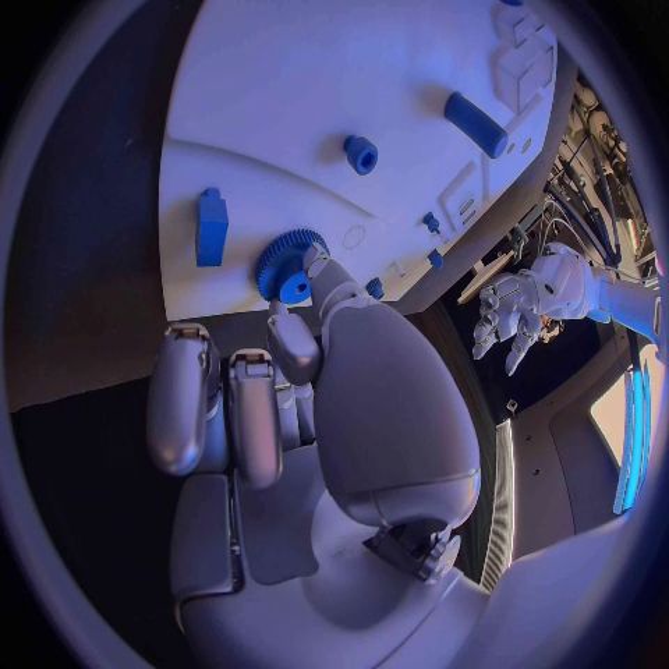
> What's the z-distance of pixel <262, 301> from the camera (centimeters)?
It's about 16.3 centimeters away.
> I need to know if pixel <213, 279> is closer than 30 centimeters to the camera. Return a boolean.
true
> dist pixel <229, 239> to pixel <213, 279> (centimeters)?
That's roughly 3.1 centimeters.
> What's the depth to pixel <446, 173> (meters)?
0.130 meters or so.
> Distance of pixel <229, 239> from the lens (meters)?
0.096 meters or so.
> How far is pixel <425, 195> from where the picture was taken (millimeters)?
Its depth is about 147 millimeters.
